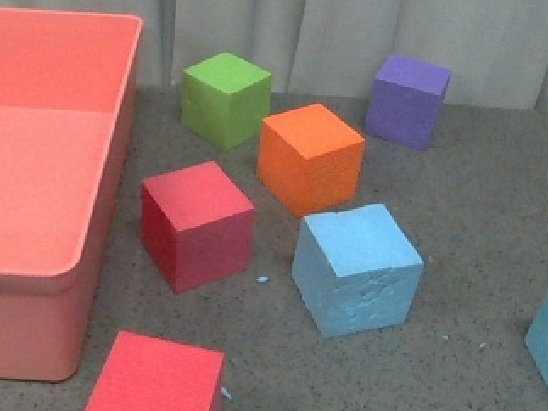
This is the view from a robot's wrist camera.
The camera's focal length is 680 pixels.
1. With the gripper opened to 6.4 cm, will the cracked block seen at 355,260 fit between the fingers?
No
